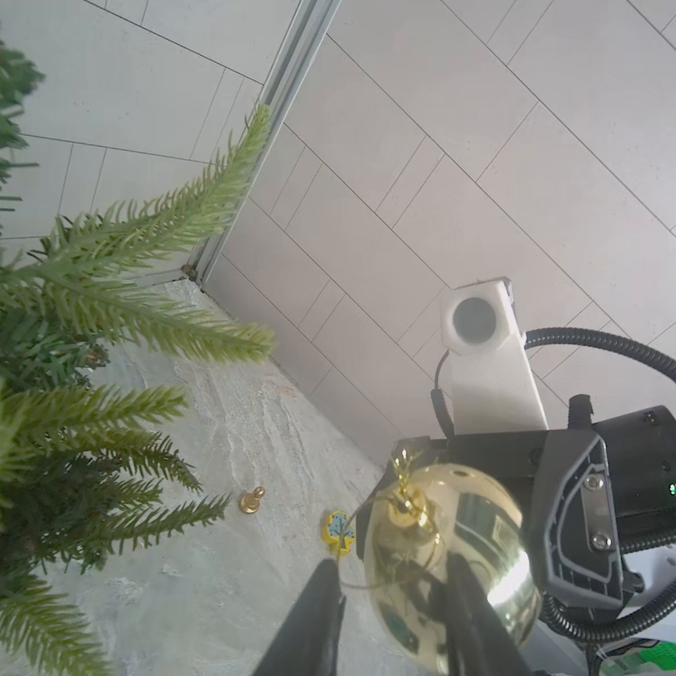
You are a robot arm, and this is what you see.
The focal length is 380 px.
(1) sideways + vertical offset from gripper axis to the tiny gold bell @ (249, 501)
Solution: Left by 18 cm, down by 28 cm
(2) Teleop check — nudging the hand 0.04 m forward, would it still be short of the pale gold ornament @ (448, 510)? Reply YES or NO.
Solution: NO
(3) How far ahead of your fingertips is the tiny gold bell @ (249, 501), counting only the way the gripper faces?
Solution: 29 cm
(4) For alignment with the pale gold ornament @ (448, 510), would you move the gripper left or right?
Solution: Right
